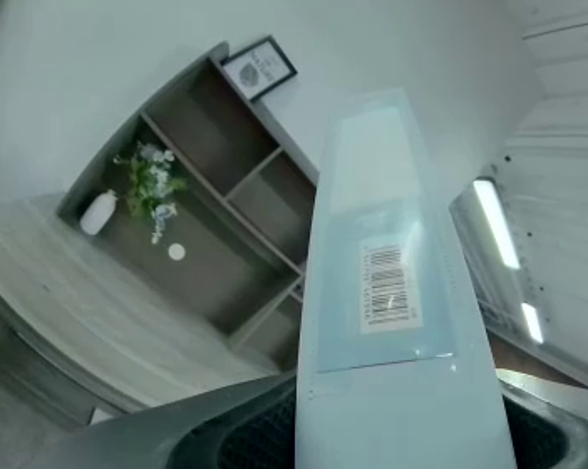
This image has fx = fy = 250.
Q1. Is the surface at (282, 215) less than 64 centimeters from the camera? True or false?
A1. false

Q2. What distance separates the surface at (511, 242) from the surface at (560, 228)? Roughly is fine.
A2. 54 centimeters

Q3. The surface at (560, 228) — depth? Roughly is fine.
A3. 150 centimeters

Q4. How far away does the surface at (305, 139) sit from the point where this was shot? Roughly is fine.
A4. 82 centimeters

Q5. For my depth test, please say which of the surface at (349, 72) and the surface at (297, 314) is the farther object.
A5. the surface at (297, 314)

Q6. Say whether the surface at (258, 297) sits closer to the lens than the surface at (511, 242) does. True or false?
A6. true

